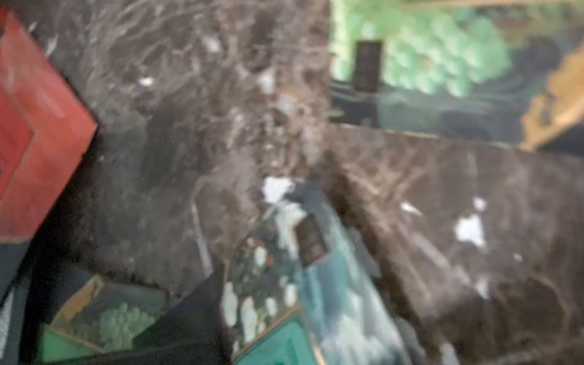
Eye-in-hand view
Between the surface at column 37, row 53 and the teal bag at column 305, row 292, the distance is 14.0 centimetres.
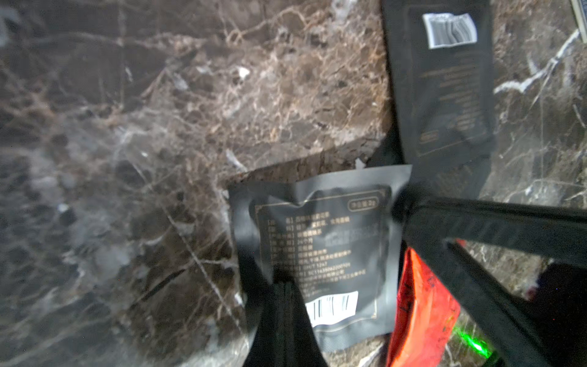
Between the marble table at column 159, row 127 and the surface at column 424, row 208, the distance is 11.0 centimetres.
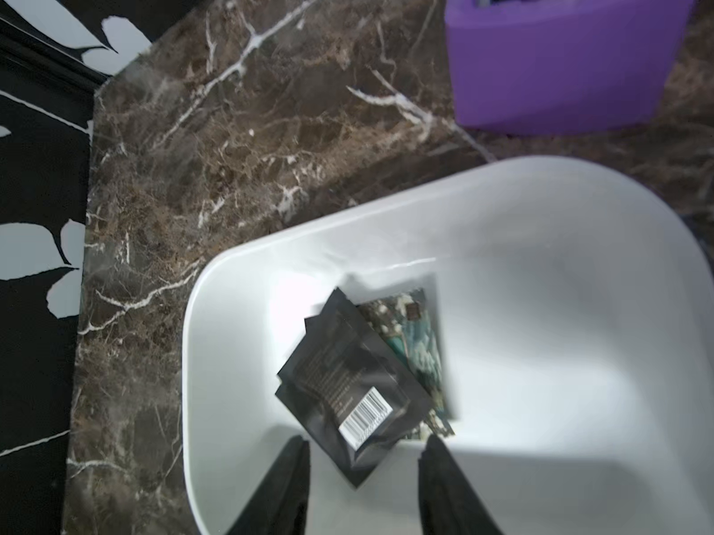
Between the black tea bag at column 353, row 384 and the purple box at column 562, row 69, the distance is 17.6 centimetres.
